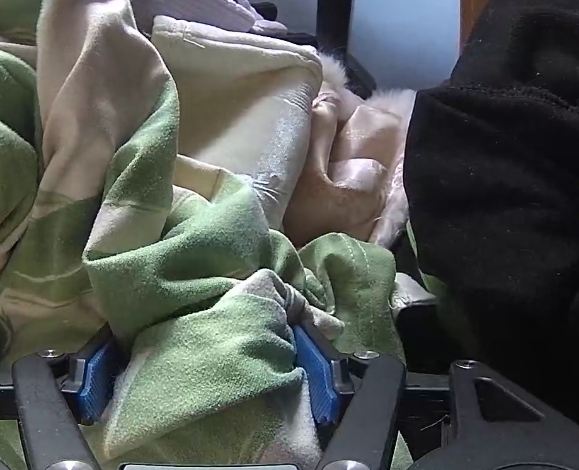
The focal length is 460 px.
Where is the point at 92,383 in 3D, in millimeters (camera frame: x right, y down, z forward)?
(-40, 32, 88)

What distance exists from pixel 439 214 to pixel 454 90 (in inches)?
2.35

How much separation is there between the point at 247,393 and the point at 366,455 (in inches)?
1.50

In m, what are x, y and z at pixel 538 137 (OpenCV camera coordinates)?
(0.109, -0.039, 0.178)

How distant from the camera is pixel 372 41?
3.593ft

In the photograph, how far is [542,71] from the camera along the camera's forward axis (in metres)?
0.193

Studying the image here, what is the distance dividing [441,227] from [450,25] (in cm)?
92.7

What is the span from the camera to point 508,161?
0.185 meters

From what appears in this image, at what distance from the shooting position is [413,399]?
0.285 ft

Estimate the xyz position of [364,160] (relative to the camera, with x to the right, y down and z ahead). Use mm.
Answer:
(49, -47, 297)

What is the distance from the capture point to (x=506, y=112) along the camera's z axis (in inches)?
7.38

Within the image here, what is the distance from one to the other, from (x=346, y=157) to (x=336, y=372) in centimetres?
21.8

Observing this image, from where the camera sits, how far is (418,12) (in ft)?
3.175

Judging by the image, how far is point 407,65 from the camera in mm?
1112

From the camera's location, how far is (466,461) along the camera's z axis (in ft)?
0.197

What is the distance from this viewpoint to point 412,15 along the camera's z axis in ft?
3.220

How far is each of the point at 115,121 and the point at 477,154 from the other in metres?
0.150

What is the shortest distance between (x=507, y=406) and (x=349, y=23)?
880mm
